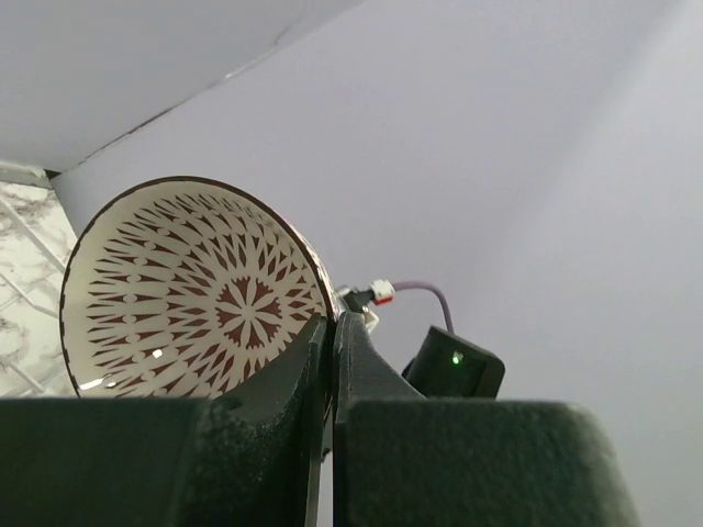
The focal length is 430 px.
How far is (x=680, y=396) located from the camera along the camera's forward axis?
58.0 centimetres

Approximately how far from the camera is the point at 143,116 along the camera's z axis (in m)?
0.647

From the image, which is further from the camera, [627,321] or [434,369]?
[627,321]

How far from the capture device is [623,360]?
0.587m

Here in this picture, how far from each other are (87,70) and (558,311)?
67.4cm

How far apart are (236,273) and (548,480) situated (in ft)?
0.558

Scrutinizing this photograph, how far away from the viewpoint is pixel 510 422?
33 millimetres

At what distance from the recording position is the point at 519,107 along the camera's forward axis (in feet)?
1.940

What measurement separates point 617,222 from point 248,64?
573 mm

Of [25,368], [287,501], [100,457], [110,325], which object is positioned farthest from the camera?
[25,368]

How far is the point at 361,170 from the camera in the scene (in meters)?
0.629

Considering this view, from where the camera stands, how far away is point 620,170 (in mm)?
577

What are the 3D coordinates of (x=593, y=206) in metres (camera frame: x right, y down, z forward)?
(0.325, -0.085, 0.584)

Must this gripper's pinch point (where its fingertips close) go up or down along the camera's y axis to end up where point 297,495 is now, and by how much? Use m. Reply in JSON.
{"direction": "down", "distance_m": 0.017}

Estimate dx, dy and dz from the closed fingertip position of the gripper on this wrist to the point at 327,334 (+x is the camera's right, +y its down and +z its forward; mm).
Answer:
(-1, 0, -23)

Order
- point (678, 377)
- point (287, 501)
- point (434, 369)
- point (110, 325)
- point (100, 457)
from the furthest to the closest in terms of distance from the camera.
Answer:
point (678, 377) → point (434, 369) → point (110, 325) → point (287, 501) → point (100, 457)

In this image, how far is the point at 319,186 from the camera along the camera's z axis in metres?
0.639

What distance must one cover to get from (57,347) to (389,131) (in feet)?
1.679

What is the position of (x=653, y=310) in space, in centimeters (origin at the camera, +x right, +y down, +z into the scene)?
(40.4, 5.5, 57.9)

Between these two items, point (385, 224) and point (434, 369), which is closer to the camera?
point (434, 369)

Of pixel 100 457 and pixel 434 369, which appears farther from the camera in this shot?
pixel 434 369

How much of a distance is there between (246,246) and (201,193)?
2.8cm

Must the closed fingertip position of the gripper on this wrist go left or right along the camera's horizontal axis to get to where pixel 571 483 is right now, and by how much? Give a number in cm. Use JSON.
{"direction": "right", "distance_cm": 2.3}

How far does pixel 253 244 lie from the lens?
179mm

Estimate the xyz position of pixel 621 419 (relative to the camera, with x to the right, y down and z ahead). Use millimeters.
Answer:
(369, 209, 592)

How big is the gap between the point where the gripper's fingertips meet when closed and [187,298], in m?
0.079

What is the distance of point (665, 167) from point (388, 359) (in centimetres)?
45.9
